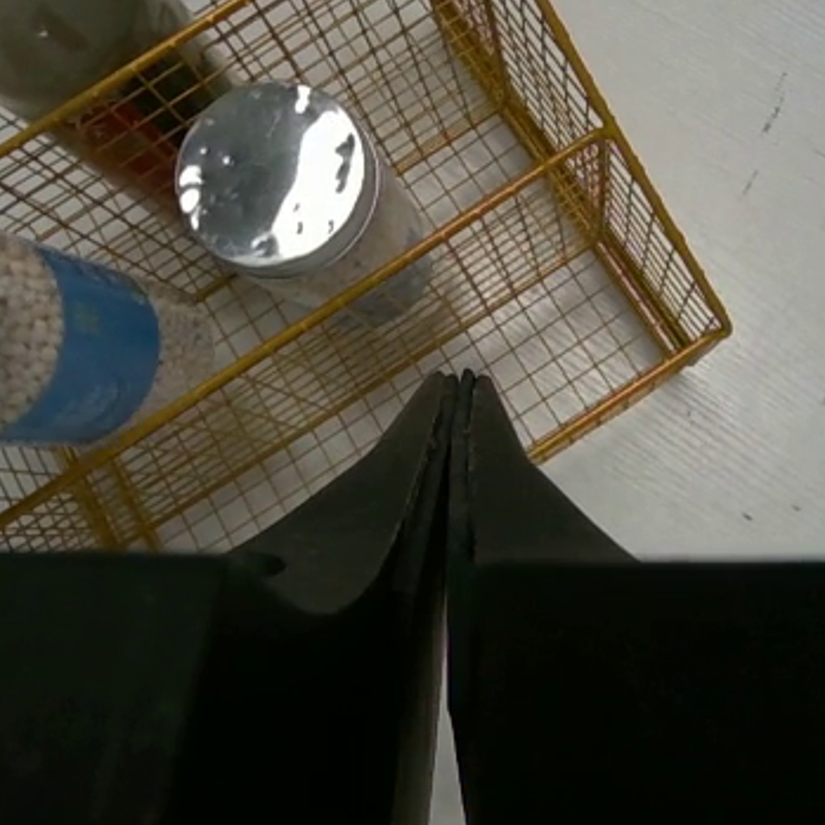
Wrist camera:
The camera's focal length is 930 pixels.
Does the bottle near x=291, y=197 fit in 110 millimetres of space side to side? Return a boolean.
True
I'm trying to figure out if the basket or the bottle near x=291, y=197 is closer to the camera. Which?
The bottle.
